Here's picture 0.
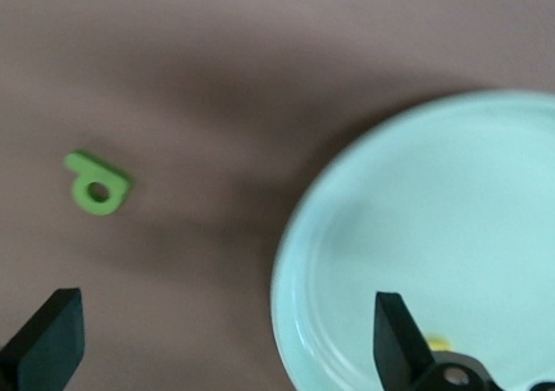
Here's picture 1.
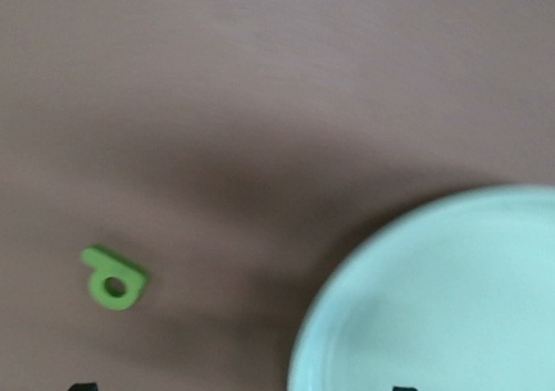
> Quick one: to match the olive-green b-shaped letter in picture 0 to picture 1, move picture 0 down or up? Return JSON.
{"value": "down"}
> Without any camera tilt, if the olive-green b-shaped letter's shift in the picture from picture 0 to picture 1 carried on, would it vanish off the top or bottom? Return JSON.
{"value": "bottom"}
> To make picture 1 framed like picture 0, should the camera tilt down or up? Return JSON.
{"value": "down"}
